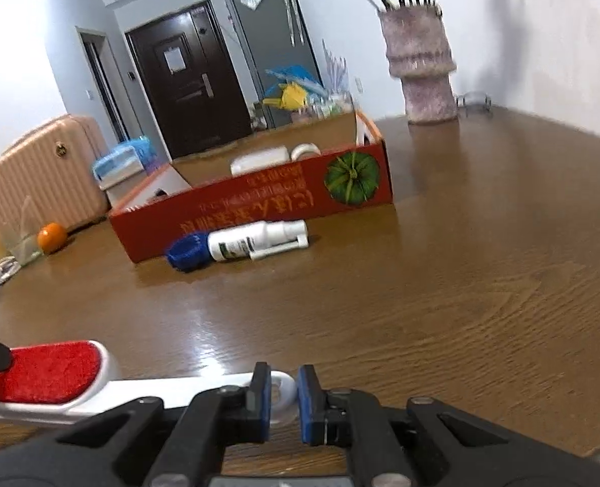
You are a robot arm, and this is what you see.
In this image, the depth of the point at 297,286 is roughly 0.31 meters.
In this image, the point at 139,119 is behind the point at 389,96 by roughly 2.65 meters.
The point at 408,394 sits 0.18 meters from the camera.
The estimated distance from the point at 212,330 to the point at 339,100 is 2.09 meters.
